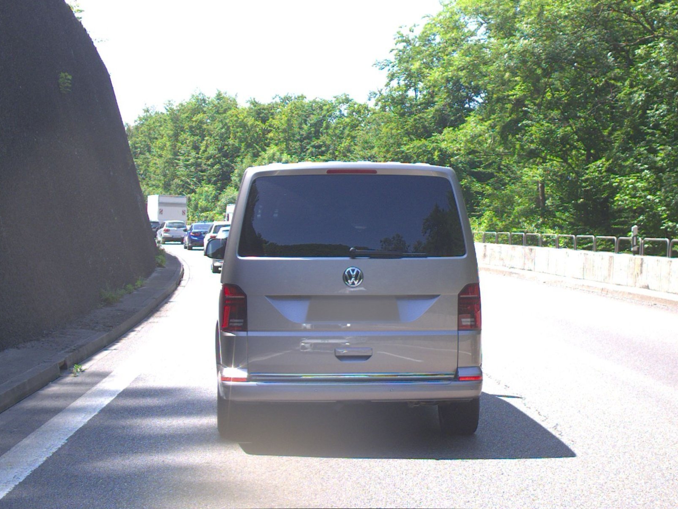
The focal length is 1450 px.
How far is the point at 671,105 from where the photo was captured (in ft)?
159

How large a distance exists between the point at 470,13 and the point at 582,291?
34188 millimetres

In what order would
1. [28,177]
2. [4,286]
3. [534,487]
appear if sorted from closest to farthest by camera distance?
[534,487] → [4,286] → [28,177]

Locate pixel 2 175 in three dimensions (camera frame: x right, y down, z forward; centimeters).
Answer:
(-411, -96, 1776)

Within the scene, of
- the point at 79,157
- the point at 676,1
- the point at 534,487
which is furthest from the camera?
the point at 676,1

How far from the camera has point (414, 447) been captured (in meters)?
10.1

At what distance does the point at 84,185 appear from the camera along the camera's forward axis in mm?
24644

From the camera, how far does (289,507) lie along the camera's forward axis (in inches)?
315

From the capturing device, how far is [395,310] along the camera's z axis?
30.8 feet

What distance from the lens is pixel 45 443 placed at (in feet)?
33.9

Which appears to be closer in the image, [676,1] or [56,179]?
[56,179]

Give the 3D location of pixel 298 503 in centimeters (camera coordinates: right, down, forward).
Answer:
(-22, 137, 802)

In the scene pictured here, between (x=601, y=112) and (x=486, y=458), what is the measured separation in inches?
2019

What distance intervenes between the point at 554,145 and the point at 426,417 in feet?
173

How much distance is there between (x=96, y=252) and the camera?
23.9 meters

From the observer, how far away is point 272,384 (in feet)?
30.7

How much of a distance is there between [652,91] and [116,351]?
32.2 meters

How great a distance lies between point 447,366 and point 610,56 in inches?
1818

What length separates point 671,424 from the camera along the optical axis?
37.6 feet

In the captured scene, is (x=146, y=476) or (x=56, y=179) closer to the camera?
(x=146, y=476)

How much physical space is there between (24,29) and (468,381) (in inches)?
600

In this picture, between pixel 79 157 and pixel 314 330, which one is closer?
pixel 314 330

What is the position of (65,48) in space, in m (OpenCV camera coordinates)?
(-5.23, -3.91, 27.77)
